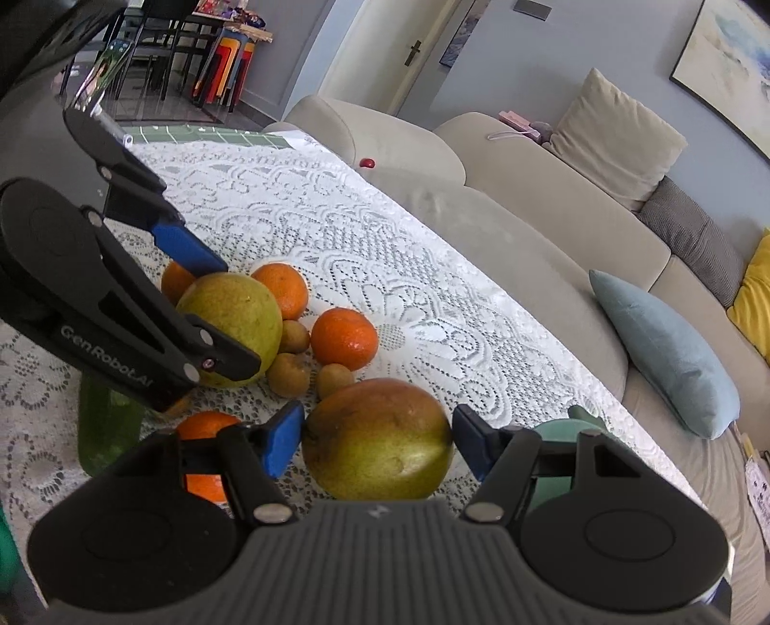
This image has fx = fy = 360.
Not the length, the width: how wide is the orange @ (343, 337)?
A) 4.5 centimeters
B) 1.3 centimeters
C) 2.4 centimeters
A
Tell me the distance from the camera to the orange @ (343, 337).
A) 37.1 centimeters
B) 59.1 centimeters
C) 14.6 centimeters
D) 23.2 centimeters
D
